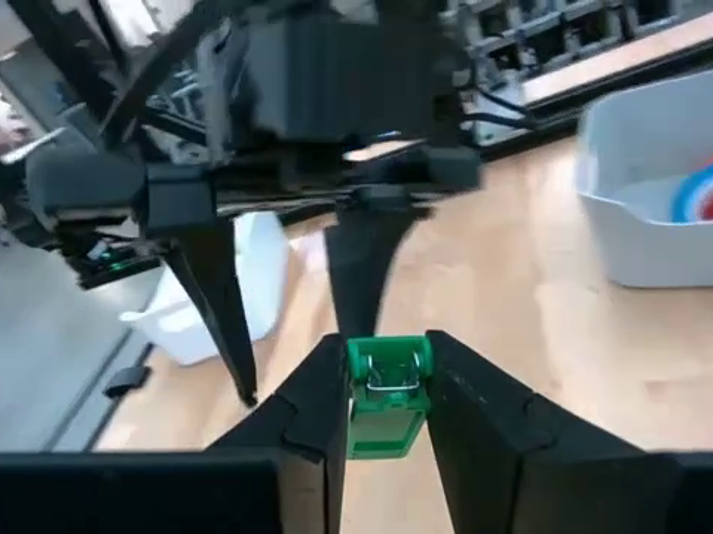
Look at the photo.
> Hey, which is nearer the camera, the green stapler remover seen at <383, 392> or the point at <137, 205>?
the green stapler remover seen at <383, 392>
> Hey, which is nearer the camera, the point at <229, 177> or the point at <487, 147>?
the point at <229, 177>
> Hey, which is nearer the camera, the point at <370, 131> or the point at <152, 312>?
the point at <370, 131>
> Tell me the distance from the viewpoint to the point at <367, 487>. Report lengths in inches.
approximately 11.9 in
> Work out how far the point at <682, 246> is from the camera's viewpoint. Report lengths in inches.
approximately 11.4 in
